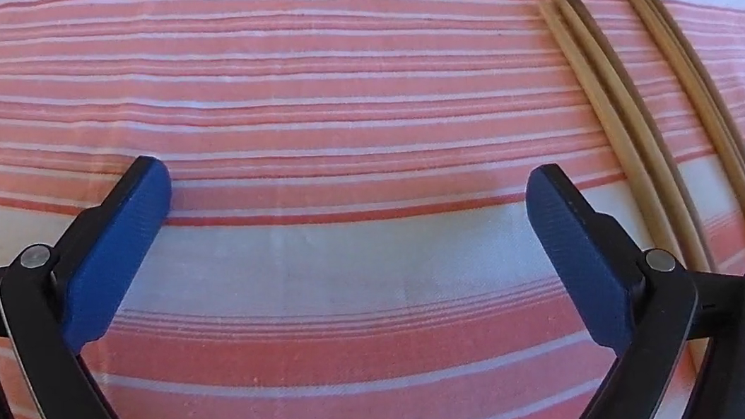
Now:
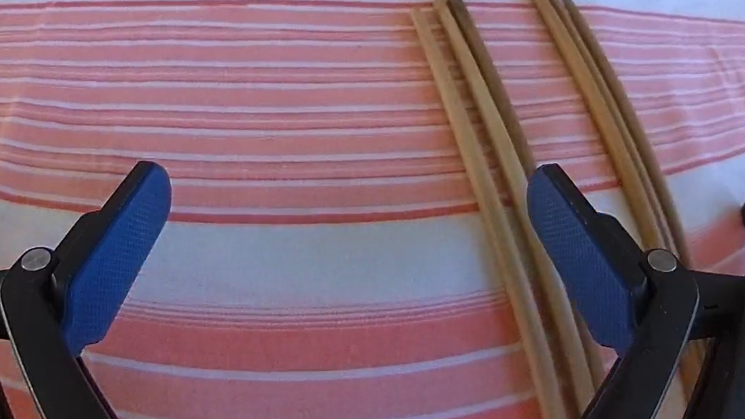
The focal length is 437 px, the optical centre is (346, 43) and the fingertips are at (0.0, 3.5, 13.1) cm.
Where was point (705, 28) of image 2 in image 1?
out of view
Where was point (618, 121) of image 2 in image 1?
[708, 98]
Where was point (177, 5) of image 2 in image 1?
out of view
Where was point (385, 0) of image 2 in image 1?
out of view
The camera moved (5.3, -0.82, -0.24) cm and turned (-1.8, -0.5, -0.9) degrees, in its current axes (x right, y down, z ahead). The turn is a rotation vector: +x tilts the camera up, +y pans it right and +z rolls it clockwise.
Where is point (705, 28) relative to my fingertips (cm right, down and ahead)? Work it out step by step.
In image 1: out of view, so can't triangulate
Depth by eye ≈ 18.4 cm
Right of the camera ≈ 20.2 cm
Down from the camera ≈ -0.8 cm
From the fingertips = (right, down, depth) - fingertips = (20.2, -0.8, 18.4) - (0.0, 3.5, 13.1) = (20.2, -4.3, 5.3) cm
Would closing now pinch that exact spot? no
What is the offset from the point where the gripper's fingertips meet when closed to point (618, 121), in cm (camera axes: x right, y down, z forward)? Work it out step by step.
In image 1: (708, 98)
Lens distortion: too large to triangulate
Depth by eye ≈ 14.2 cm
Right of the camera ≈ 10.4 cm
Down from the camera ≈ 3.0 cm
From the fingertips = (right, down, depth) - fingertips = (10.4, 3.0, 14.2) - (0.0, 3.5, 13.1) = (10.4, -0.5, 1.1) cm
Would closing now pinch that exact spot? no
